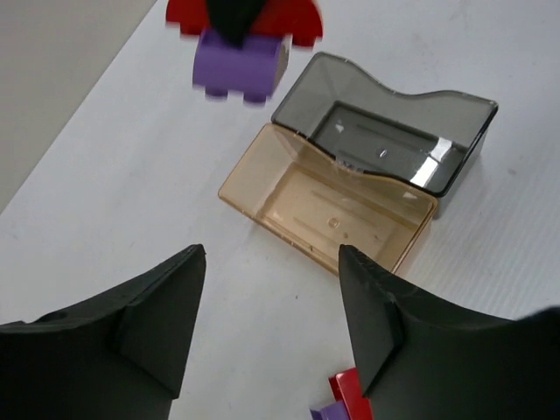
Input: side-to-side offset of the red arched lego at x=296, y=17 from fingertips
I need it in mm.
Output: Right 11 millimetres
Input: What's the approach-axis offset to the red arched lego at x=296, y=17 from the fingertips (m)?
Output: 0.053 metres
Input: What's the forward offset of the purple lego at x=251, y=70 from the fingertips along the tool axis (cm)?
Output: 3.8 centimetres
